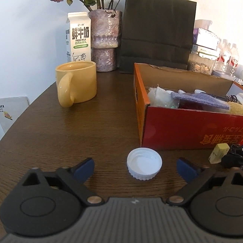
To grasp the white bottle cap at (144, 164), what opening width is needed in millimetres?
~42mm
How far is the white bottle cap at (144, 164) from where the picture was taken in millimetres?
~156mm
how far away is the milk carton at (78, 37) from the black paper bag at (155, 33)
In millimetres, please.
~261mm
